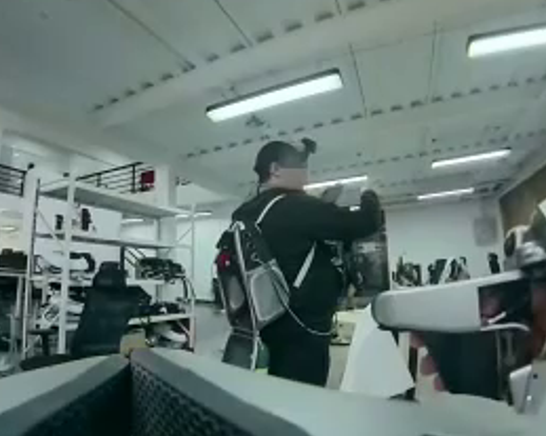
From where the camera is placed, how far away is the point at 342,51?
2411mm

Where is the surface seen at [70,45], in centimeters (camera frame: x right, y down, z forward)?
(-144.5, -138.6, 190.6)

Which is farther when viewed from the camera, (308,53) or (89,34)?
(308,53)

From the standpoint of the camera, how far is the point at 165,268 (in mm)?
3414

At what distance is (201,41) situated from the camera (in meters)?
2.249

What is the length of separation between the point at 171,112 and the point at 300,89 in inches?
59.67

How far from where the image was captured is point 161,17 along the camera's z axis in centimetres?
189.4

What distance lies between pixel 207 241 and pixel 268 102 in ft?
11.424

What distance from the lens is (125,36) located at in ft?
6.545

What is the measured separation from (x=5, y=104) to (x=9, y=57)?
430 mm

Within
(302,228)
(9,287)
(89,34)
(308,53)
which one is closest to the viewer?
(302,228)

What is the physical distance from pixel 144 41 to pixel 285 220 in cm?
185.8

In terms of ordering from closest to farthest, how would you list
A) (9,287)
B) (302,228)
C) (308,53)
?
(302,228) < (308,53) < (9,287)

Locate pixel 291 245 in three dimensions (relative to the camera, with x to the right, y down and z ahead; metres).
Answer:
(0.072, 0.103, 1.278)

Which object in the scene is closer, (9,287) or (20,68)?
(20,68)

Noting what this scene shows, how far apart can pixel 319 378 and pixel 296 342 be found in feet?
0.654

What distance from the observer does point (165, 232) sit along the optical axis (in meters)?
4.115

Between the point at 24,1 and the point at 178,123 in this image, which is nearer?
the point at 24,1

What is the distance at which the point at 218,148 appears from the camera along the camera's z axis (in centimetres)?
444.7

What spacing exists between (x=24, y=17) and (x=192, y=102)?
6.084ft

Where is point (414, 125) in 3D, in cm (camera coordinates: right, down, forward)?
(191.1, -116.1, 439.9)

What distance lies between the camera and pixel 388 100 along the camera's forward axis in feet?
12.099

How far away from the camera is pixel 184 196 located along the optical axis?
4996 mm
